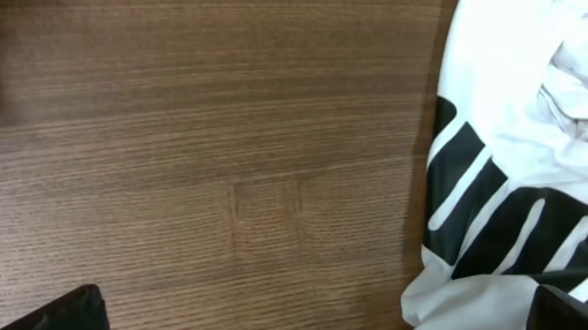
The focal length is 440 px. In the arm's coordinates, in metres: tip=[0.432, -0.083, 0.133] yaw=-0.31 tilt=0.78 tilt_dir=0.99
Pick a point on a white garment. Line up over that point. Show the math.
White garment: pixel (581, 204)
Where the gripper would land: (247, 292)
Offset right in the image ≈ 0.187 m
Offset up in the image ≈ 0.050 m
Image right, in the arm's axes = (cos(yaw), sin(yaw)) = (cos(-0.31), sin(-0.31)) = (0.952, -0.305)
Image up, in the arm's axes = (-sin(yaw), cos(yaw)) = (0.305, 0.952)
Move = offset right * image right + offset up * image up = 0.187 * (0.952, -0.305) + 0.050 * (0.305, 0.952) = (0.193, -0.009) m
Goal = tip + move = (0.432, -0.083) + (0.193, -0.009) = (0.625, -0.092) m
Length of the move = sqrt(0.193^2 + (-0.009)^2) = 0.193 m
Already lined up (within 0.02 m)? 0.193 >= 0.02, so no
